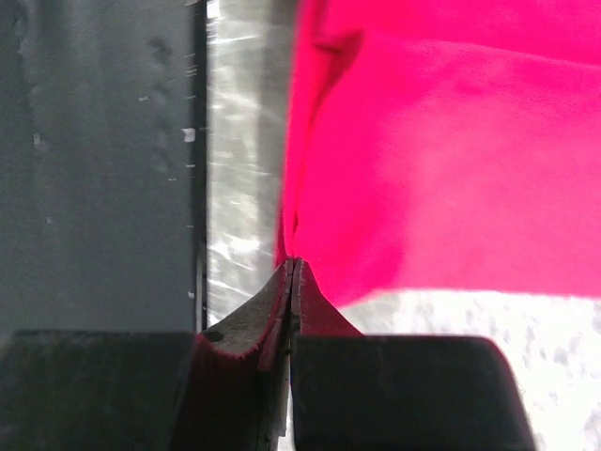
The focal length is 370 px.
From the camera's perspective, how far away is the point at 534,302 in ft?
0.693

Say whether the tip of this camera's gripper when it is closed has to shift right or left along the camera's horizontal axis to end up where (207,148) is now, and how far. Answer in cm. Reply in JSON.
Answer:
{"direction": "left", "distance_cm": 3.9}

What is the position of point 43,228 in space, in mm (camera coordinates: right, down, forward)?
(-119, 2, 164)

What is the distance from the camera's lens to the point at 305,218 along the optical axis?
6.74 inches

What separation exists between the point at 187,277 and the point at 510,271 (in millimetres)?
168

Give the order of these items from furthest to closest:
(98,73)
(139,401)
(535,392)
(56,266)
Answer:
(535,392), (56,266), (98,73), (139,401)

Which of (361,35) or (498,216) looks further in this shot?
(498,216)

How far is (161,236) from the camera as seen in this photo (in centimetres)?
17.2

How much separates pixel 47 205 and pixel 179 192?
57 mm

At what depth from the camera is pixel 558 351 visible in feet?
0.743

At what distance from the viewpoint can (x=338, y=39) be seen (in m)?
0.147

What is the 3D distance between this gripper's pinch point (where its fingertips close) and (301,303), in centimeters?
5.2

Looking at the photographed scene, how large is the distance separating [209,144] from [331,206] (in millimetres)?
61

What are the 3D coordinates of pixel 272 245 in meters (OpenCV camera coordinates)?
(-0.017, 0.011, 0.181)

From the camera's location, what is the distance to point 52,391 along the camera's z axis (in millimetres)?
31

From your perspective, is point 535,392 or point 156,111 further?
point 535,392

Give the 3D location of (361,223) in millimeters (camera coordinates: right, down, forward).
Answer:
(25, 0, 174)

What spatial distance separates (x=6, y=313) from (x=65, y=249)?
0.153ft

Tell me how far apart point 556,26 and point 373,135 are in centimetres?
8.6

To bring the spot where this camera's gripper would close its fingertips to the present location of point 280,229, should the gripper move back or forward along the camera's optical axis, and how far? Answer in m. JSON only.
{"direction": "forward", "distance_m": 0.030}

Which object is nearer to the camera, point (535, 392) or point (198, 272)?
point (198, 272)

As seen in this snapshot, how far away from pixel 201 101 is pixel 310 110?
0.152ft

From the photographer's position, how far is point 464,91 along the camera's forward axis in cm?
15.7

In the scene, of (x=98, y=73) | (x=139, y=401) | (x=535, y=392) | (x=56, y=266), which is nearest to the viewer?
(x=139, y=401)

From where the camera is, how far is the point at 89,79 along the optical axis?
0.479 feet

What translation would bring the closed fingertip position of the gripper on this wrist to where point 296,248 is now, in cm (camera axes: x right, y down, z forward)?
(0.0, -0.7, 2.6)

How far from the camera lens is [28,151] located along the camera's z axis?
6.00 inches
